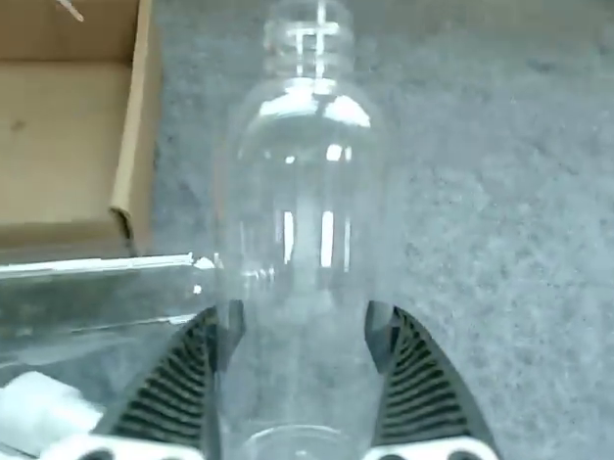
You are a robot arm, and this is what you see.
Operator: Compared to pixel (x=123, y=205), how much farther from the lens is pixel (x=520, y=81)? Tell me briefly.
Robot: Around 142 millimeters deeper.
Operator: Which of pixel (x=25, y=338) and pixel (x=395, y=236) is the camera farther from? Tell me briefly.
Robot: Pixel (x=395, y=236) is further away.
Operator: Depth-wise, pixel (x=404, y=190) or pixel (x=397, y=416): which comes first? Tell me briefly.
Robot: The nearer one is pixel (x=397, y=416).
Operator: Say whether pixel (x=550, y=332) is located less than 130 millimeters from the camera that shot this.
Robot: No
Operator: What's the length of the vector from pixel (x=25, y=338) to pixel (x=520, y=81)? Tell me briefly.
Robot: My estimate is 317 millimeters.
